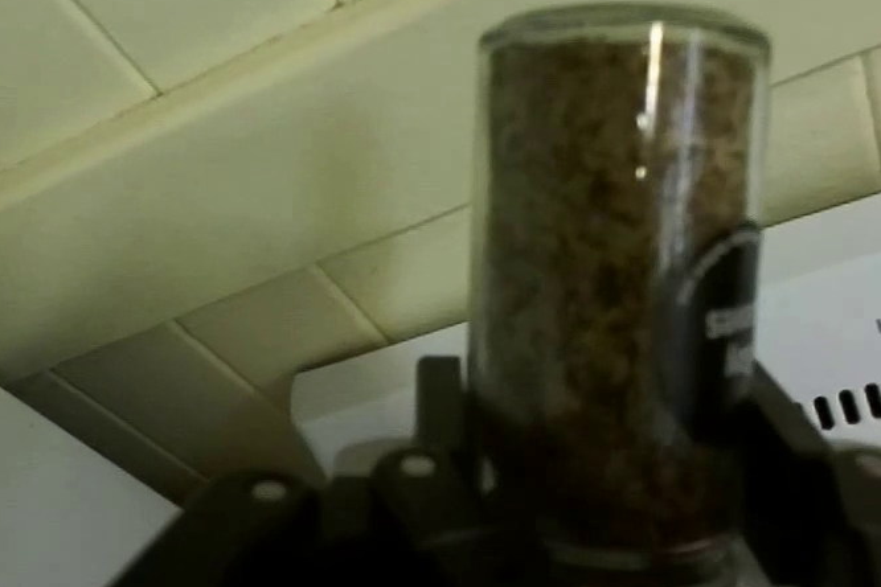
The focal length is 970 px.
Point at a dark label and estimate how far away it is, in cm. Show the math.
Pixel: (707, 325)
Opposite edges: (701, 439), (710, 248)
Size in pixels = √((710 − 701)² + (439 − 248)²) = 191 px
True size ≈ 2.7 cm
Distance from the camera = focal length × true size ÷ size in pixels = 970 × 2.7 ÷ 191 = 13.7 cm
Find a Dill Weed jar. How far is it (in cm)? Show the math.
Pixel: (625, 85)
Opposite edges: (604, 583), (626, 4)
Size in pixels = √((626 − 604)² + (583 − 4)²) = 579 px
True size ≈ 7.8 cm
Distance from the camera = focal length × true size ÷ size in pixels = 970 × 7.8 ÷ 579 = 13.1 cm
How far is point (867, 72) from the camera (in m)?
0.385
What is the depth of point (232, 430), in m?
0.558
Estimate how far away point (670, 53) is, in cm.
12.7
